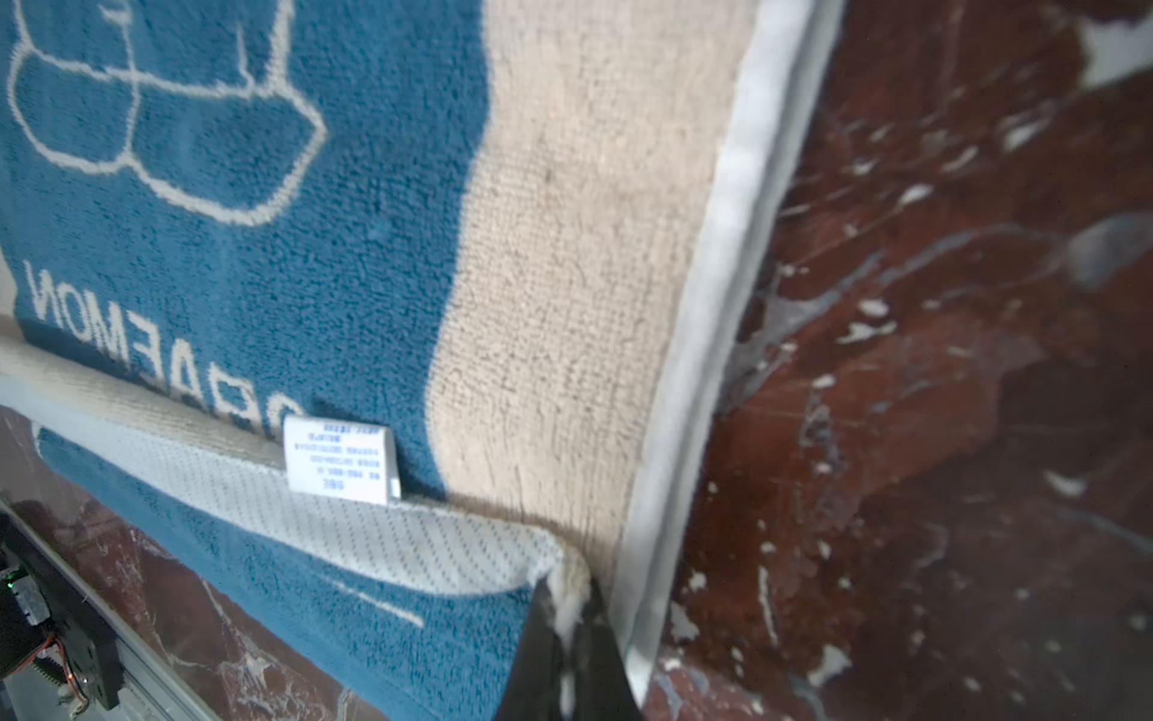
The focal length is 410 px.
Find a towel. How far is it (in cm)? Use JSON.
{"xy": [426, 219], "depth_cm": 8.2}
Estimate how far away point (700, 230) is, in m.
0.067
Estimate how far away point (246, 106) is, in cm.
9.5
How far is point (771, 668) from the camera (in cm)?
8.5
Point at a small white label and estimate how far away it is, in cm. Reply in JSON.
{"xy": [338, 454], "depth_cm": 10.4}
